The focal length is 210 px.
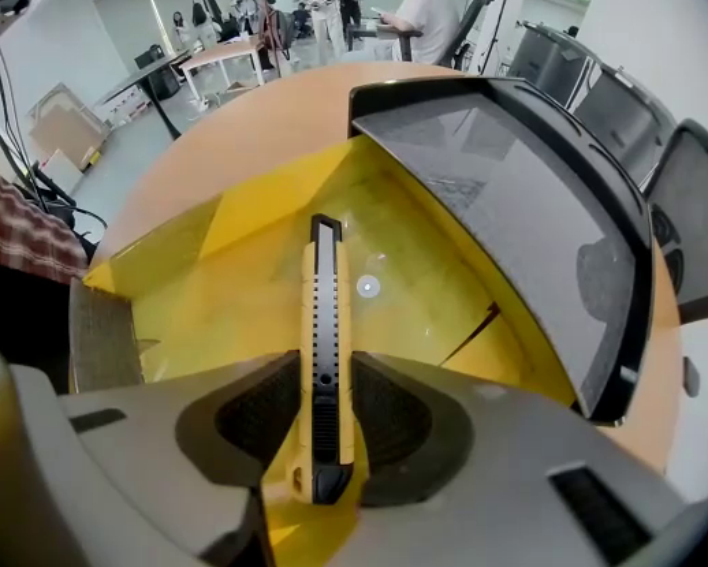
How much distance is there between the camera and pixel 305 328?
0.108 meters

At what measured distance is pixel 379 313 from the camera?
13.6 centimetres

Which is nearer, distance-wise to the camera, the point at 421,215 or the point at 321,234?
the point at 321,234

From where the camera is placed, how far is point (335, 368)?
0.348 ft

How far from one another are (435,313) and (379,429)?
82 mm

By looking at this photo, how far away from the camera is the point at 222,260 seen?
0.430 ft

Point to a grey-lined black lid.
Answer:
(502, 185)

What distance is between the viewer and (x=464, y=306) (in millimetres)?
141

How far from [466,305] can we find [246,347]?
151 mm

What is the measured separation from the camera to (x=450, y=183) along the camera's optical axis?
10.7 cm

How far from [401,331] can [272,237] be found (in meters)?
0.111

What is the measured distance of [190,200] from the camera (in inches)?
5.97

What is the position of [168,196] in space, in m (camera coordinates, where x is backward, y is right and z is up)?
(-0.151, -0.191, 0.087)

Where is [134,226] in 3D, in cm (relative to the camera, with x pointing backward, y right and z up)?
(-13.8, -22.6, 5.3)

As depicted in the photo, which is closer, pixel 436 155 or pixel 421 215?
pixel 436 155

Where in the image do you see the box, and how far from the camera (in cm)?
(213, 280), 12.7 cm

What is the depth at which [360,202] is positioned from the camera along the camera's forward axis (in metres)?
0.154

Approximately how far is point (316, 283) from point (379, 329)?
0.052m
